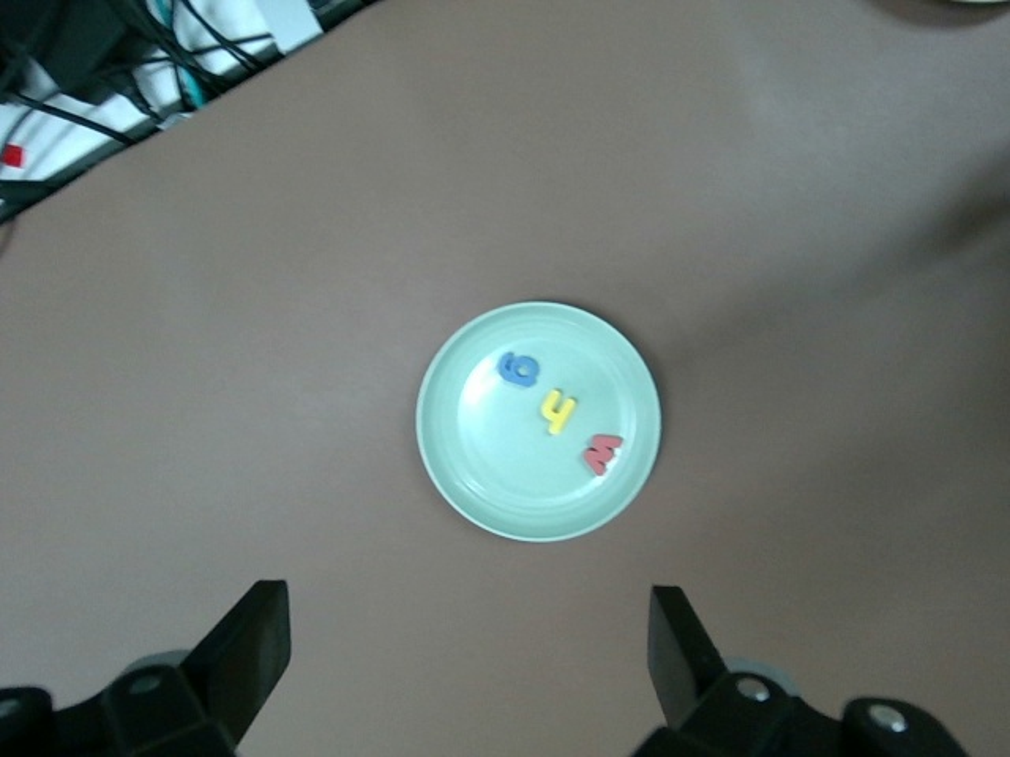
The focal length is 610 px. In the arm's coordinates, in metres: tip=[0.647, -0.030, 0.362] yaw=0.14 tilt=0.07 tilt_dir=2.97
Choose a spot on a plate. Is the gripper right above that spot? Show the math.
Plate: at (538, 401)
Spot straight below the gripper: (526, 429)
Gap right in the image ≈ 0.012 m
Gap up in the image ≈ 0.025 m
Image right, in the arm's axes = (cos(yaw), sin(yaw)) = (cos(0.14), sin(0.14)) = (0.990, 0.140)
Image up, in the arm's axes = (-sin(yaw), cos(yaw)) = (-0.140, 0.990)
Move = gap right × image right + gap up × image up = 0.012 × (0.990, 0.140) + 0.025 × (-0.140, 0.990) = (0.008, 0.026) m
Target = tip + move = (0.647, -0.030) + (0.008, 0.026) = (0.655, -0.004) m
Length of the move = √(0.008² + 0.026²) = 0.027 m
Lined up (within 0.02 m)? 0.027 ≥ 0.02, so no
